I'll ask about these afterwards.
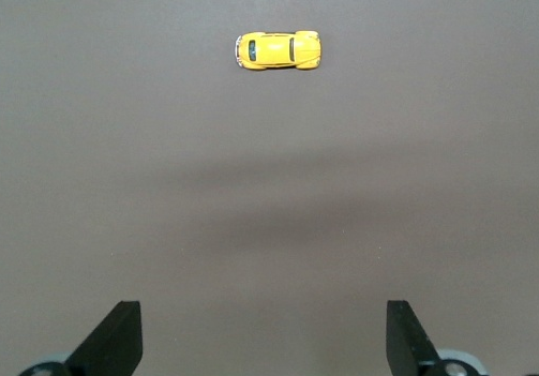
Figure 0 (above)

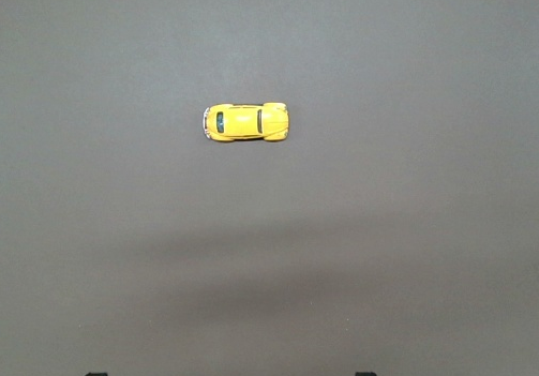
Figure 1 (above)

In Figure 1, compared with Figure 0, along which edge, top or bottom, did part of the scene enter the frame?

Top.

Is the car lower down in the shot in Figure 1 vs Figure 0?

Yes.

